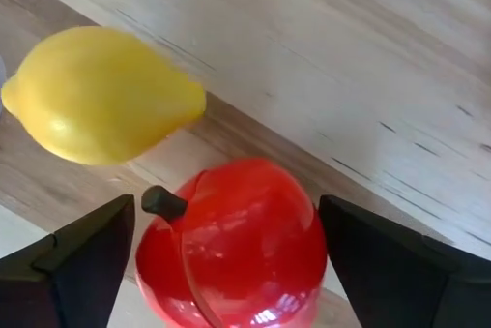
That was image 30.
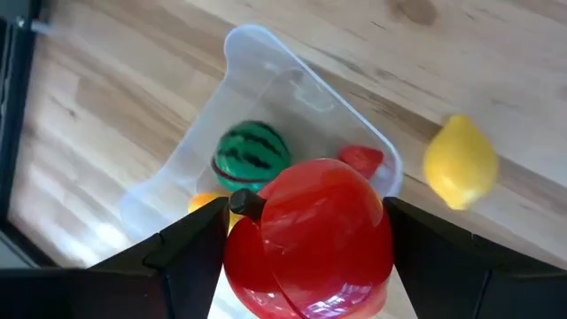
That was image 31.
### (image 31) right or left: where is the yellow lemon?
Right

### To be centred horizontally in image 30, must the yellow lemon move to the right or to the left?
Right

